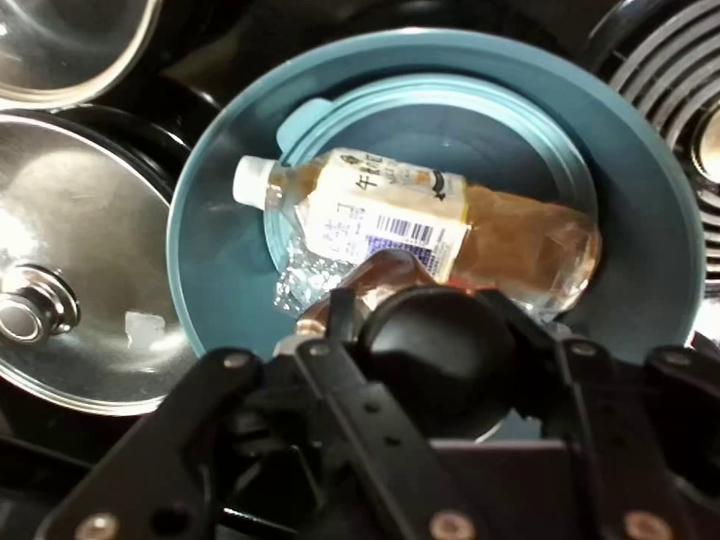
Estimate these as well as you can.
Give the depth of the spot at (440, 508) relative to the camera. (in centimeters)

7.2 centimeters.

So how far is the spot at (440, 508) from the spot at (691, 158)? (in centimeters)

39.0 centimeters.

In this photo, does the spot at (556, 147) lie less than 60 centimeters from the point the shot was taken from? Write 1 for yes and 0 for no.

1

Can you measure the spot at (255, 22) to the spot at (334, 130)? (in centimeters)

12.5 centimeters.

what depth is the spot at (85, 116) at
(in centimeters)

40.9 centimeters.

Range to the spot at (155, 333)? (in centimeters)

40.6 centimeters.

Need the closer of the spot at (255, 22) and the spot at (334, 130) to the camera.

The spot at (334, 130).

